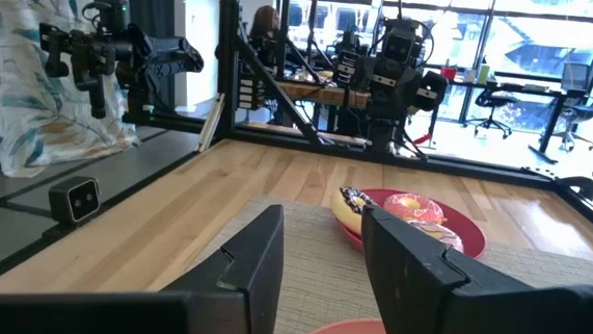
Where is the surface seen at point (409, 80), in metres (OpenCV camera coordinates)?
(0.185, -0.141, 0.550)

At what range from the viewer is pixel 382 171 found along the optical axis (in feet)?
2.320

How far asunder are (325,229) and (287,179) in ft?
0.578

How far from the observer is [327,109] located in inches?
76.06

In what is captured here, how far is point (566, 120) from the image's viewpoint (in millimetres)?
3425

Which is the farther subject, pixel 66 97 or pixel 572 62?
pixel 572 62

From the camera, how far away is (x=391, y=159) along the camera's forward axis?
74.2 cm

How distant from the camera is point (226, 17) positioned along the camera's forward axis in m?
0.714

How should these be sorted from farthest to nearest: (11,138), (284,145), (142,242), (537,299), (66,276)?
(11,138) > (284,145) > (142,242) > (66,276) > (537,299)

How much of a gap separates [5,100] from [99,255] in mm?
2263

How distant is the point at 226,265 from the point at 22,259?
401mm

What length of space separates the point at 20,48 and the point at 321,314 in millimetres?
2546

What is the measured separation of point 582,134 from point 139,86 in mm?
4257

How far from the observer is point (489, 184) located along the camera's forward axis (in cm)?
68.6

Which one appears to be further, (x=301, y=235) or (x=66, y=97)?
(x=66, y=97)

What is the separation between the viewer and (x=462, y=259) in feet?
0.229

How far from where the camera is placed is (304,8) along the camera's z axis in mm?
3514

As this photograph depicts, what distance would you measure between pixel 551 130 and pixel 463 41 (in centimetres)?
128.0

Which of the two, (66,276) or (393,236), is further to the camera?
(66,276)

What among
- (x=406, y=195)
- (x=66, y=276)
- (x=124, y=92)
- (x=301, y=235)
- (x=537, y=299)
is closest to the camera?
(x=537, y=299)

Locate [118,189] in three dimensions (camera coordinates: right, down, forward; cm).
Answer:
(-28.9, 3.7, 54.8)

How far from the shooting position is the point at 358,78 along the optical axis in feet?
1.863

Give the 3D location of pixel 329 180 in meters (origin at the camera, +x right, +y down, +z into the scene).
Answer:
(0.062, 0.025, 0.632)
